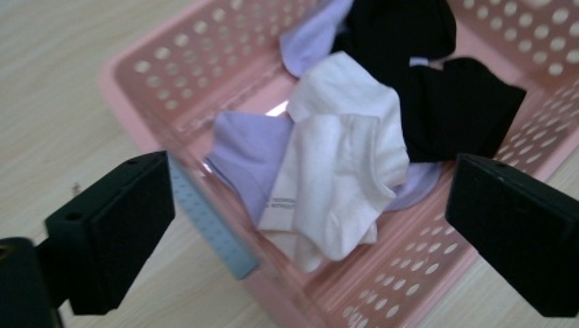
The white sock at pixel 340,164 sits 19.8 centimetres from the camera.
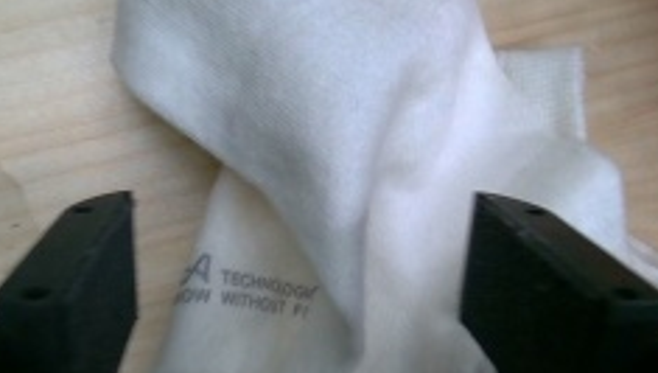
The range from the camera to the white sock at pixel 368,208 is 11.3 centimetres.
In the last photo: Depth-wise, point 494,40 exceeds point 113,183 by 2.1 centimetres.
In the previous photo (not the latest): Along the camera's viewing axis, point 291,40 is 24.8 centimetres out.
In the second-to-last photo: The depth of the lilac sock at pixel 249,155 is 23.2 centimetres.
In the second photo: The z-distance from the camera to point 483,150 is 12.9 centimetres.
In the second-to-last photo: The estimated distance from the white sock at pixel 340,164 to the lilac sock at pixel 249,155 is 7.4 centimetres.
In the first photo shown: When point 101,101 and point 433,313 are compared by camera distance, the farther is point 101,101.
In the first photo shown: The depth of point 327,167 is 19.6 centimetres.
